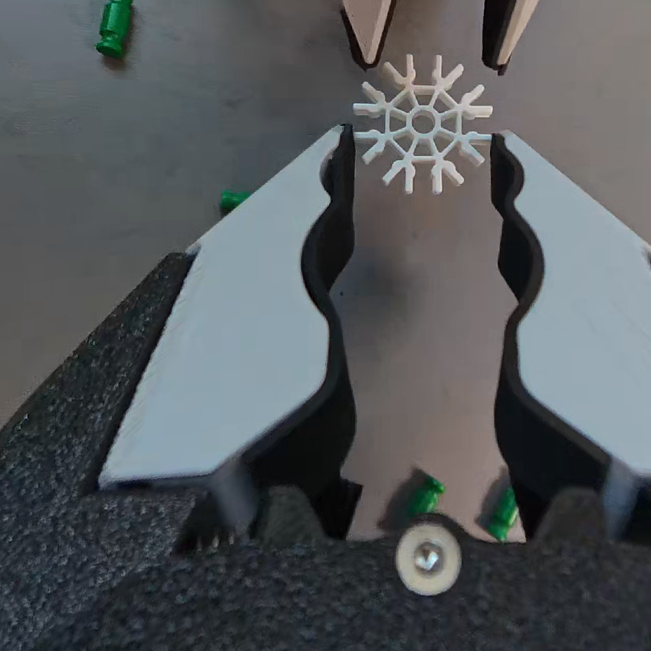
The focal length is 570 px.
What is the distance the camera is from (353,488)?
0.538 ft

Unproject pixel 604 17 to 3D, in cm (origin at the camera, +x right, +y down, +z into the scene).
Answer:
(10.4, -11.5, 17.8)

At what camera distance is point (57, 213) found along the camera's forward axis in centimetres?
15.0

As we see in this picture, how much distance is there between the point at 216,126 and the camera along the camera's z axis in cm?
15.6

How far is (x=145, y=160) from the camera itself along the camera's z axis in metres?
0.153

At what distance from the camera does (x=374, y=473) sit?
0.165 m

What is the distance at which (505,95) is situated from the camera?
0.171 metres

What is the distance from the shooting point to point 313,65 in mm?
160

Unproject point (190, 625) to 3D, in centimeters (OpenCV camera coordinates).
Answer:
(-1.0, 2.4, 5.7)

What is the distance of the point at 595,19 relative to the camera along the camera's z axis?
0.178m

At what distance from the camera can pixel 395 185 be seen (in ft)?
0.542
